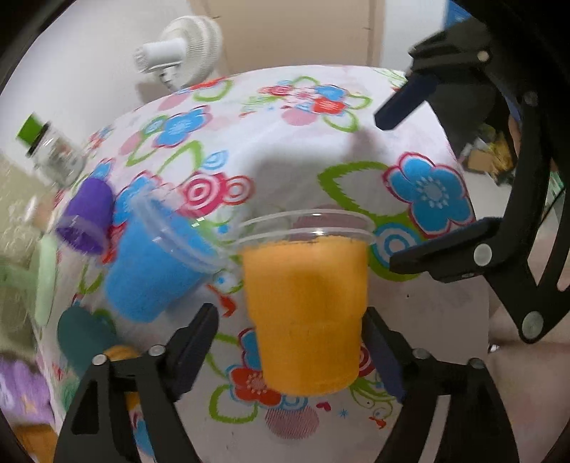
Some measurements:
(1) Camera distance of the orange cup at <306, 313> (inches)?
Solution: 3.4 inches
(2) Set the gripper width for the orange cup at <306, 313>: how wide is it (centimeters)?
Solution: 5.6 centimeters
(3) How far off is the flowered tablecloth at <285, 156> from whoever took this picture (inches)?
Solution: 7.3 inches
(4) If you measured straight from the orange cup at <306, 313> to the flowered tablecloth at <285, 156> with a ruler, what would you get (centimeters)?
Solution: 14.9 centimeters
